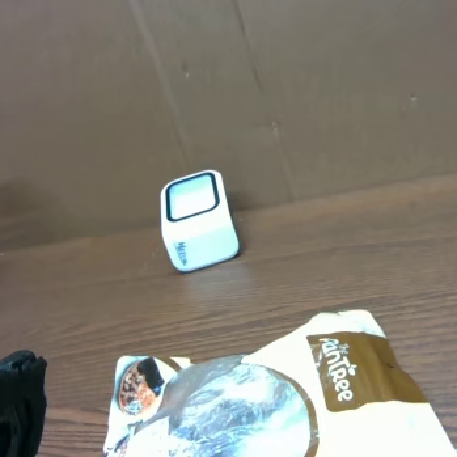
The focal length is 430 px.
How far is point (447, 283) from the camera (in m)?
0.390
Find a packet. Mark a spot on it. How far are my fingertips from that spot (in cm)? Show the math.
Where the fingertips would meet: pixel (267, 375), depth ≈ 9.5 cm
Packet: pixel (317, 397), depth ≈ 27.5 cm
Ahead = object depth − fingertip depth = 27.5 − 9.5 = 18.0 cm
Right of the fingertips ≈ 3.2 cm
Down from the fingertips ≈ 8.1 cm
Total distance = √(ahead² + right² + down²) = √(18.0² + 3.2² + 8.1²) = 20.0 cm
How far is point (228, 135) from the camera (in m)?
0.636
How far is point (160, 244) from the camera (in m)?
0.663
